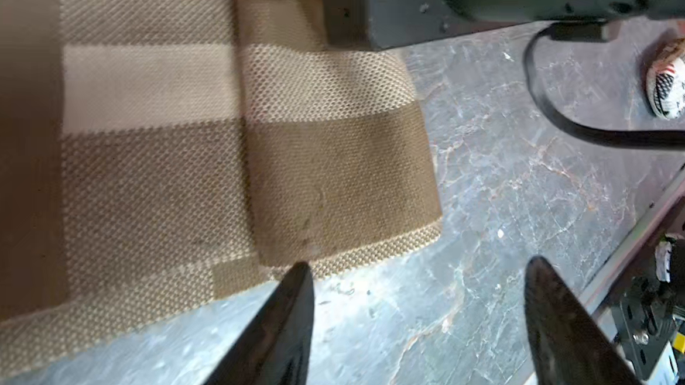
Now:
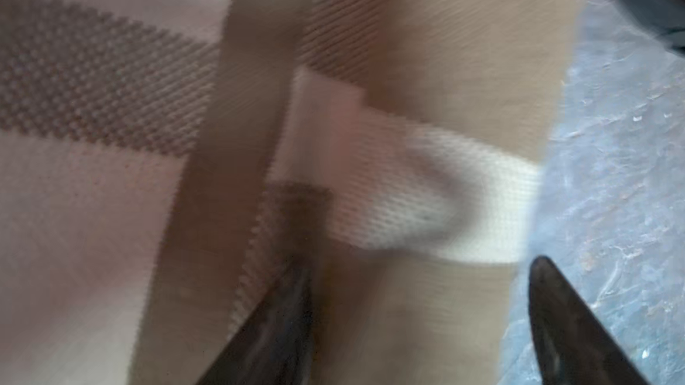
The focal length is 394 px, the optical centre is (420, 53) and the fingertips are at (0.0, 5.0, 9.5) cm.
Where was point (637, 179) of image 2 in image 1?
[433, 80]
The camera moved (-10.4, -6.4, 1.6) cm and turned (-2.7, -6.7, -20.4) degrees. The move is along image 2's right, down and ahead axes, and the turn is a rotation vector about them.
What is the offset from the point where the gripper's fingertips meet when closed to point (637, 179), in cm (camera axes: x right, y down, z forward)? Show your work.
Same point in image 1: (433, 80)
Lens distortion: small
Without the rotation = (433, 80) rotated by (2.7, 6.7, 20.4) degrees = (471, 73)
Disparity in x = 471 − 637 = -166 px
Pixels from centre = 471 − 420 = 51 px
Depth = (focal length × move right − pixels from centre × move ahead) ÷ disparity = (394 × (-10.4) − 51 × 1.6) ÷ (-166) = (-4097.6 − 81.6) ÷ (-166) = -4179.2 ÷ (-166) = 25.2 cm
Right of the camera ≈ 13.9 cm
Down from the camera ≈ 7.6 cm
Offset = (right, down, depth) − fingertips = (13.9, 7.6, 25.2) − (0.0, 5.0, 9.5) = (13.9, 2.6, 15.7) cm
Between the fingers? no
